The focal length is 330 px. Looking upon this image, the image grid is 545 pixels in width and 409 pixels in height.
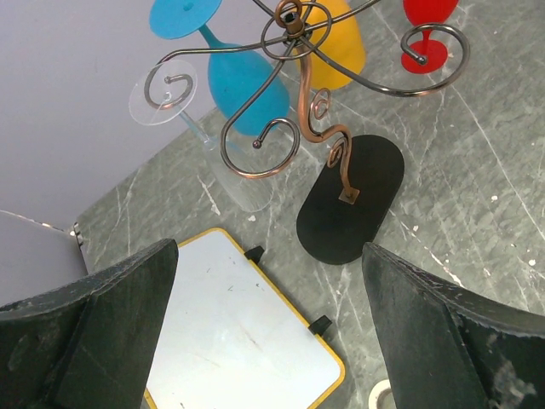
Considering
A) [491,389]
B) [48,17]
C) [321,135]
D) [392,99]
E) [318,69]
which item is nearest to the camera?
[491,389]

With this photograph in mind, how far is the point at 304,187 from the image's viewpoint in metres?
0.563

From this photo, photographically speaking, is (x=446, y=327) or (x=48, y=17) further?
(x=48, y=17)

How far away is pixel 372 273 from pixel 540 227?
0.421 m

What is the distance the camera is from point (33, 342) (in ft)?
0.214

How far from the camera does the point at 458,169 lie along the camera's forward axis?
0.488m

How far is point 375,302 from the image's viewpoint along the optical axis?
0.441ft

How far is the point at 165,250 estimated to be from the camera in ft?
0.473

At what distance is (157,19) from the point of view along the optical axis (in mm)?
291

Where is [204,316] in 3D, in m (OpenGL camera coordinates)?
(-0.090, -0.148, -0.448)

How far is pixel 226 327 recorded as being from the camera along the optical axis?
0.440 m

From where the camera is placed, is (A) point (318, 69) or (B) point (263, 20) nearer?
(A) point (318, 69)

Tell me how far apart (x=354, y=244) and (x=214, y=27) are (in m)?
0.441

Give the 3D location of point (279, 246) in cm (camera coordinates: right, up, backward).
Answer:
(1.3, -6.4, -53.8)

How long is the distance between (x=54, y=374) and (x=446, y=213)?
1.633ft

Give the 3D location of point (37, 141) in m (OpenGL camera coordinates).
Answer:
(-0.397, 0.110, -0.560)

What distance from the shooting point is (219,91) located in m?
0.363

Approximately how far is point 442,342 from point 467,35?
0.651m

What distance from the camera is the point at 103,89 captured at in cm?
55.7

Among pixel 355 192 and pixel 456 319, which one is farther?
pixel 355 192

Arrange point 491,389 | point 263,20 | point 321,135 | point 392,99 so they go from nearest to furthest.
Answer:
point 491,389, point 321,135, point 392,99, point 263,20

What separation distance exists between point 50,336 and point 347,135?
0.379 metres

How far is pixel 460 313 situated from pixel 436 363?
0.020 metres
